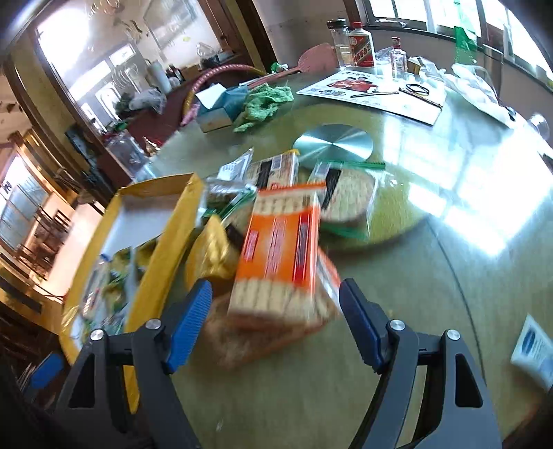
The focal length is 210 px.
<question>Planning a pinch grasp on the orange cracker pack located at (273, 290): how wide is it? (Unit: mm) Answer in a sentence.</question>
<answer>A gripper closing on the orange cracker pack located at (273, 290) needs an opening of about 54 millimeters.</answer>
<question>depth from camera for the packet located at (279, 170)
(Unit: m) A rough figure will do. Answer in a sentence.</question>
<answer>The camera sees the packet located at (279, 170) at a depth of 0.24 meters.</answer>
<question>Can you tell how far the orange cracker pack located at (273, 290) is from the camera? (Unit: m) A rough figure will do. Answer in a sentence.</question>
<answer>The camera is separated from the orange cracker pack located at (273, 290) by 0.13 meters.</answer>
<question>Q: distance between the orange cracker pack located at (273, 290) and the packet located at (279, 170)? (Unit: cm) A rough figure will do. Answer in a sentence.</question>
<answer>The segment joining the orange cracker pack located at (273, 290) and the packet located at (279, 170) has a length of 15 centimeters.</answer>
